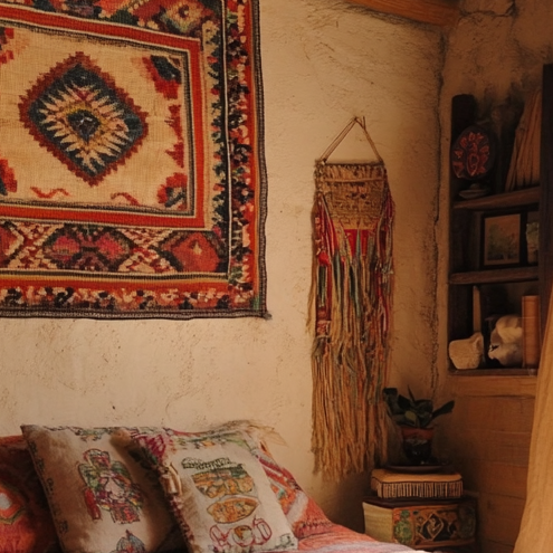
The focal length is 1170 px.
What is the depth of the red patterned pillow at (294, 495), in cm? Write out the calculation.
Endpoints: (260, 453), (322, 533)
Physical size ≈ 31.2 cm
Apparent size = √((322 - 260)² + (533 - 453)²) = 101 px
Depth = focal length × physical size / apparent size = 1170 × 31.2 / 101 = 361.4 cm
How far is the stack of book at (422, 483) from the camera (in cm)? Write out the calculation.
Endpoints: (370, 483), (462, 484)
Physical size ≈ 31.5 cm
Apparent size = √((462 - 370)² + (484 - 483)²) = 92 px
Depth = focal length × physical size / apparent size = 1170 × 31.5 / 92 = 400.6 cm
